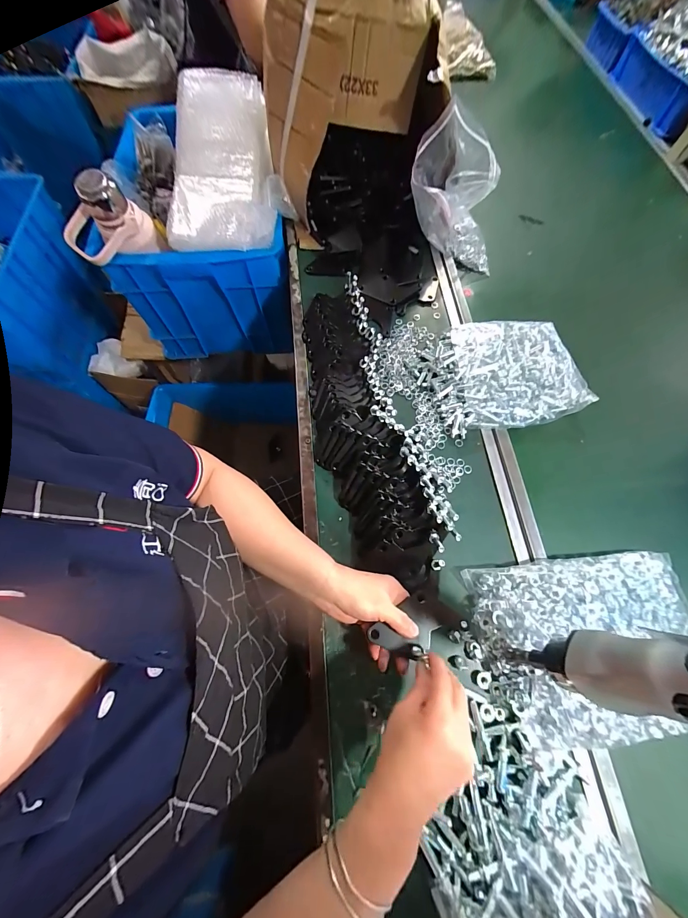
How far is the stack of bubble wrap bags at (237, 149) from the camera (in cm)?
59.2
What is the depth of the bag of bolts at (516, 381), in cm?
52.8
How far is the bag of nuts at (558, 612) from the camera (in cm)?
37.6
